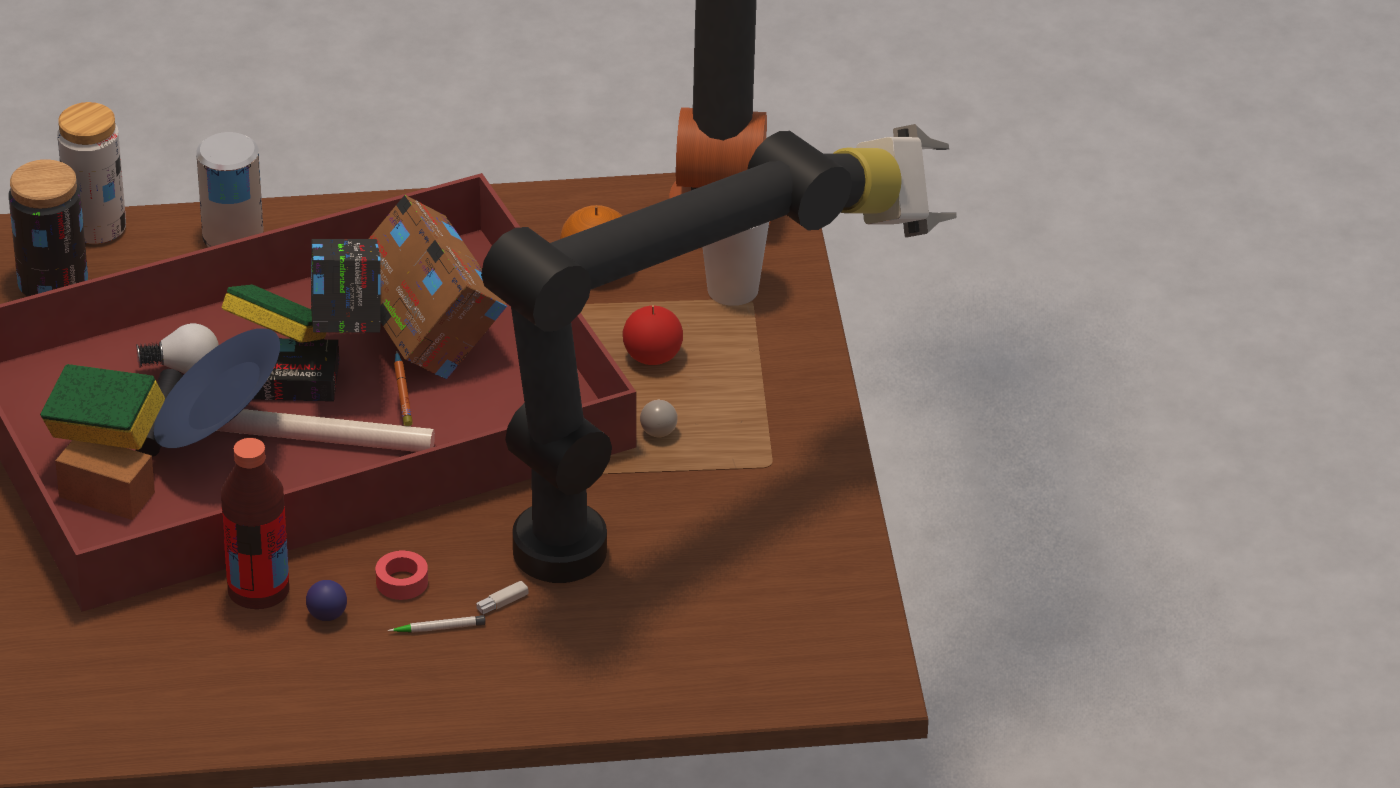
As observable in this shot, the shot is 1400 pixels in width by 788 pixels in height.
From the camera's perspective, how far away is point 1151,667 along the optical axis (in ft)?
19.39

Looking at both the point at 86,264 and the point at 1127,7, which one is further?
the point at 1127,7

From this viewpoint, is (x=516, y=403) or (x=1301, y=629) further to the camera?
(x=1301, y=629)

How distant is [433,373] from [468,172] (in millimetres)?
1717

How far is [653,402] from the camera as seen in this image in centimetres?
488.6

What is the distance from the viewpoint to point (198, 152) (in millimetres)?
5066

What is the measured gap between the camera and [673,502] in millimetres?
4826

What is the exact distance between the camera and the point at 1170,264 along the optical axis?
6.52 meters

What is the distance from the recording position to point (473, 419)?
491.6 centimetres

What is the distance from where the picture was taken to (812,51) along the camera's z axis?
689.2 centimetres

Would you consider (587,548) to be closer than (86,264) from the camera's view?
Yes

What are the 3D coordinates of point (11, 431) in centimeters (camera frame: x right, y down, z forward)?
(-69.1, 3.8, 478.3)

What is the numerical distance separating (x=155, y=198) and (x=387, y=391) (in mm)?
1738

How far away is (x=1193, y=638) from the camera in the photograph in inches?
234.25

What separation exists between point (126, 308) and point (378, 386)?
28.6 cm

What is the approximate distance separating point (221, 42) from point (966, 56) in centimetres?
107.8

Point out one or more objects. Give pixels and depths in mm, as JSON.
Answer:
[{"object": "bulb", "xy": [179, 348], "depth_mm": 4931}]

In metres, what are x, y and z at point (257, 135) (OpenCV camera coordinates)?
(-0.625, -0.365, 6.724)
